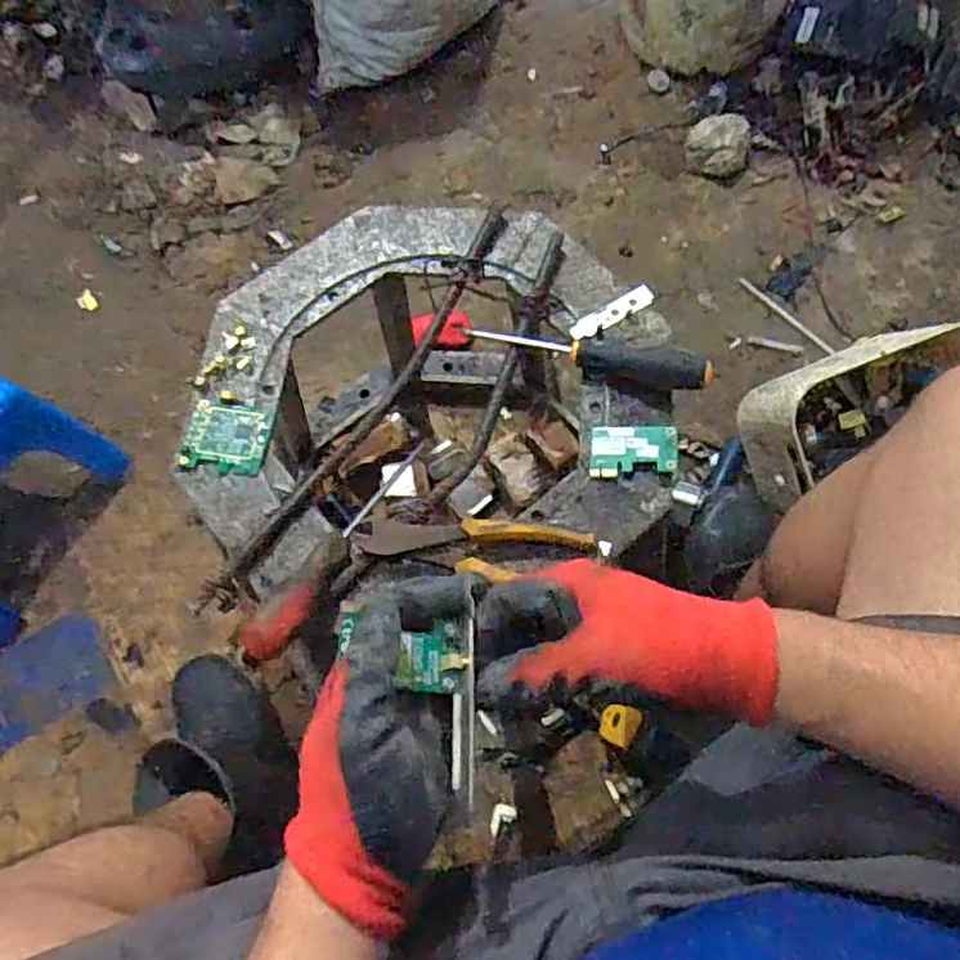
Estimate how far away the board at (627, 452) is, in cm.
56.0
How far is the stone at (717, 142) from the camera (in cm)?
109.2
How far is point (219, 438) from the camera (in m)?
0.58
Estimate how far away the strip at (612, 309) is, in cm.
61.5
